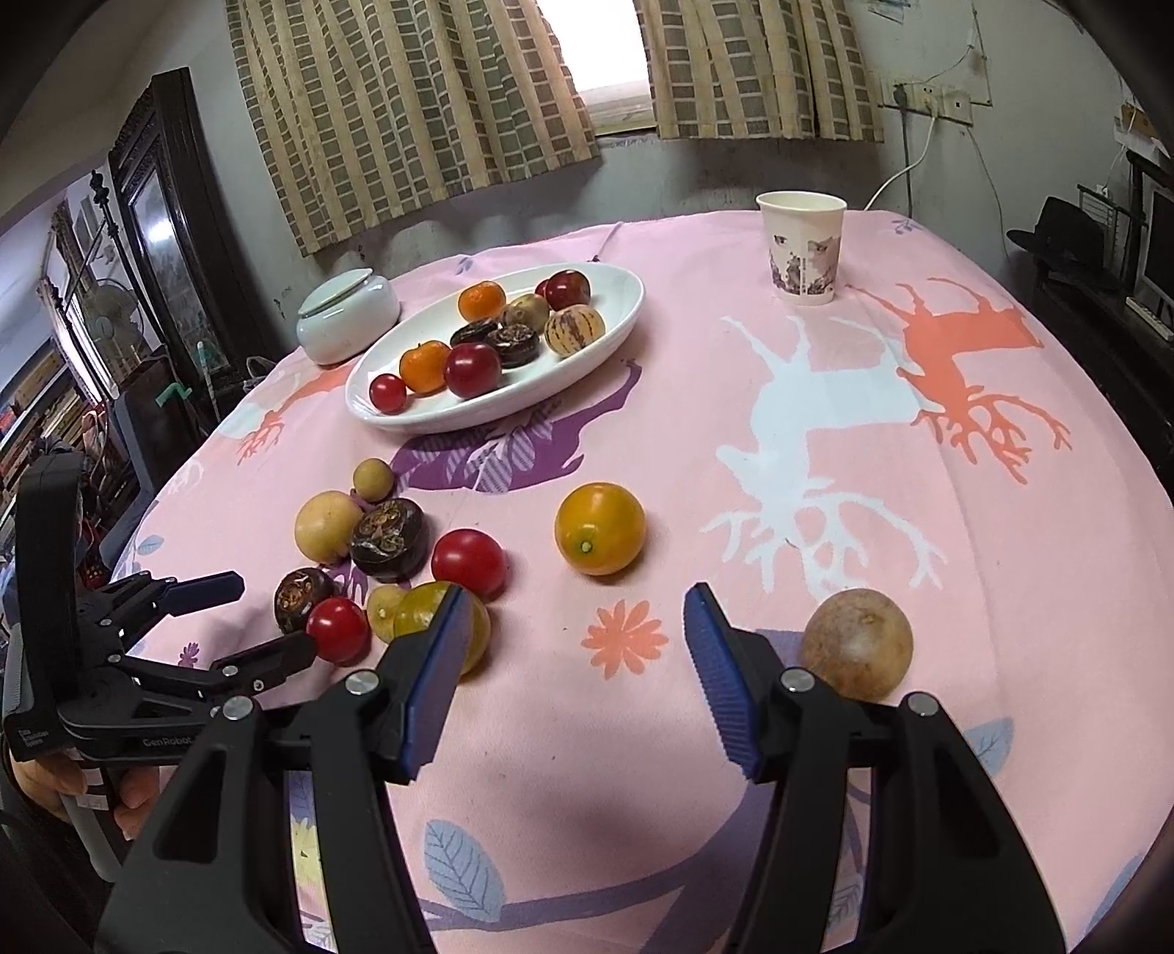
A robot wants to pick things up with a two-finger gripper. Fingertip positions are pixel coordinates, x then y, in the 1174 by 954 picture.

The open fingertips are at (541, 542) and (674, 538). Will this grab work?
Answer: Yes

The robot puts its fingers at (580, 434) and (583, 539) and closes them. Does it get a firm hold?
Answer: No

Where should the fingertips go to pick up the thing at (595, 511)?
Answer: [[541, 567], [671, 522]]

